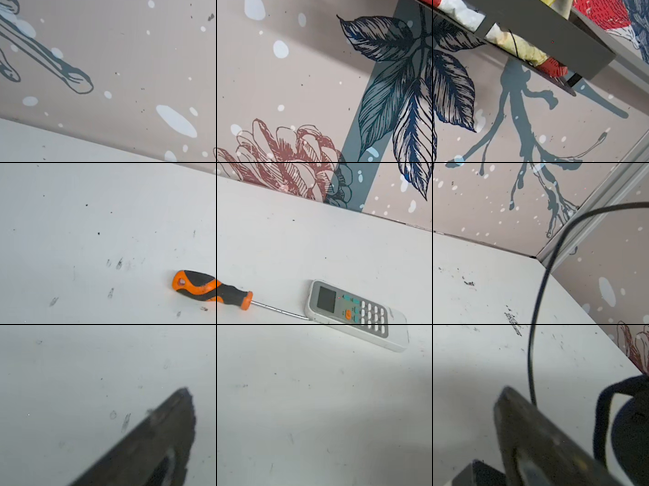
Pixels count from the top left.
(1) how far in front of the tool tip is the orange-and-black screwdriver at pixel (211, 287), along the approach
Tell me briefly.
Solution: Still 198 millimeters.
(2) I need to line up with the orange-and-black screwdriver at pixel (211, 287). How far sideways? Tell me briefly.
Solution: 131 millimeters left, roughly.
